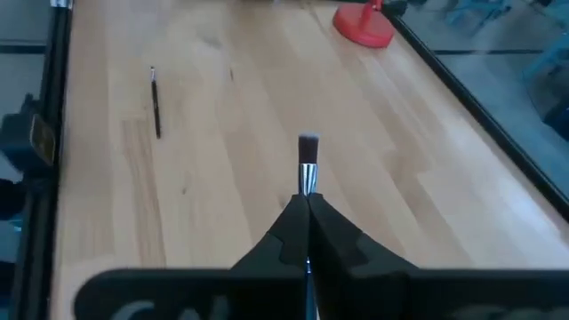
Q: I'd like to know how much farther pixel 188,52 is than pixel 335,266 from where the camera is.
[a] 41 centimeters [b] 65 centimeters
A: [a] 41 centimeters
Q: I'd like to know how much farther pixel 424,121 is than pixel 32,200 from where the camera is.
[a] 44 centimeters [b] 25 centimeters
A: [b] 25 centimeters
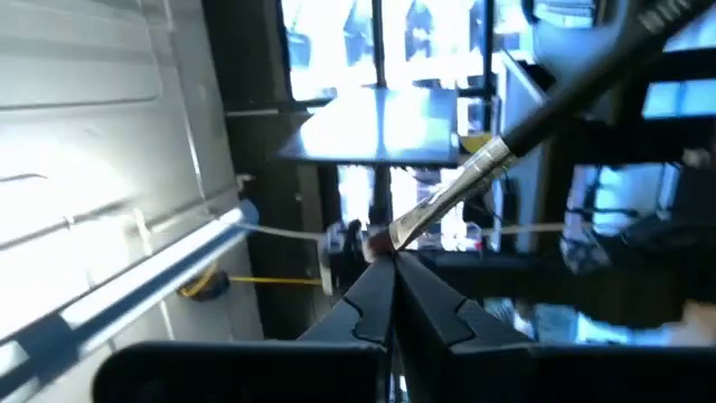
Q: I'd like to know how much farther pixel 284,112 is than pixel 120,66 from where the camera is.
[a] 129 centimeters [b] 36 centimeters [c] 85 centimeters [d] 56 centimeters
A: [a] 129 centimeters
Q: I'd like to know how much farther pixel 271,206 is than pixel 112,62 from where the camera is.
[a] 66 centimeters [b] 177 centimeters [c] 108 centimeters
A: [b] 177 centimeters
